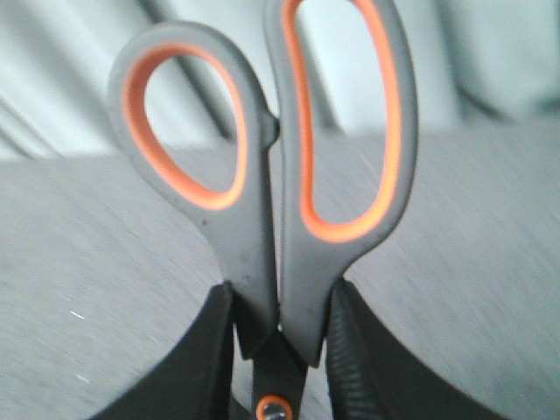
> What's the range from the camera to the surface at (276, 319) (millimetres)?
approx. 107 millimetres
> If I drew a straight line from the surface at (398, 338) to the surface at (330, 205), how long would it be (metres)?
approx. 0.149 metres
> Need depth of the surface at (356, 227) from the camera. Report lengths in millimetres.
approx. 101 millimetres
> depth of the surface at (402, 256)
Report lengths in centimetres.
approx. 37.0 centimetres
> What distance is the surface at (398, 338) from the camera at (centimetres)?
approx. 32.8 centimetres
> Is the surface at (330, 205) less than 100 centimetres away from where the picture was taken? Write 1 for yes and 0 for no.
1
